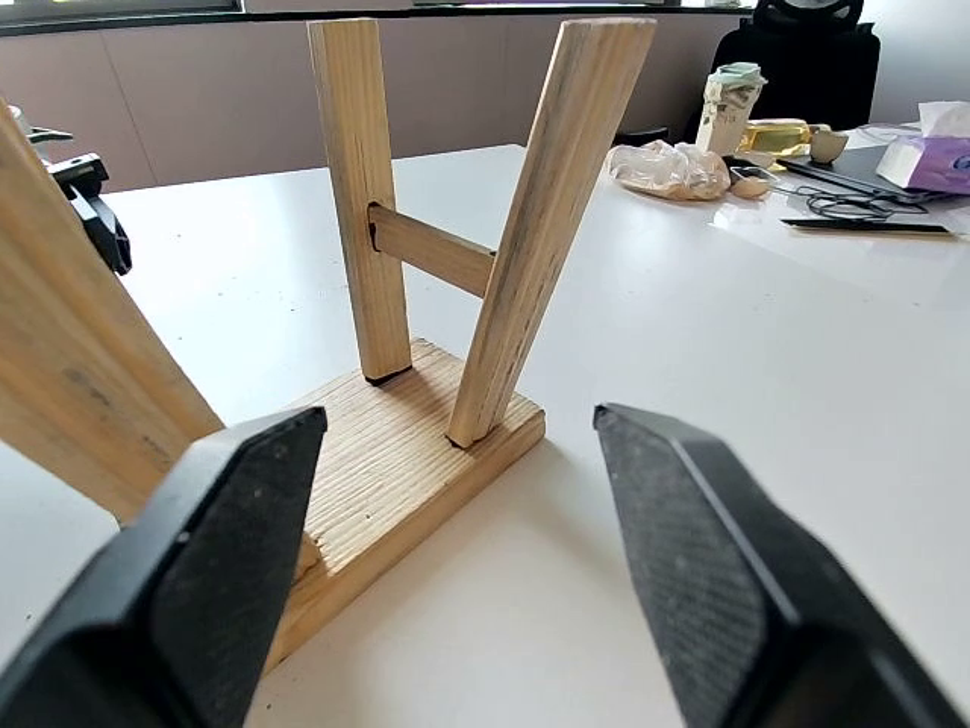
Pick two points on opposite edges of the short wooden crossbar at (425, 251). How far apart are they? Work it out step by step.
Actual span ≈ 2.2 cm
Opposite edges: (418, 268), (436, 227)
Span in pixels = √((436 − 418)² + (268 − 227)²) = 45 px
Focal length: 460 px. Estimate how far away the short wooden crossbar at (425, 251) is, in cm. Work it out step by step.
Distance = focal length × actual span / span in pixels = 460 × 2.2 / 45 = 22.5 cm
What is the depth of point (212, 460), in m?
0.07
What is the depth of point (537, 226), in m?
0.17
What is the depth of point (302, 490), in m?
0.09
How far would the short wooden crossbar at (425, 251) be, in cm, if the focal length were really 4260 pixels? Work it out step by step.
Distance = focal length × actual span / span in pixels = 4260 × 2.2 / 45 = 208.3 cm
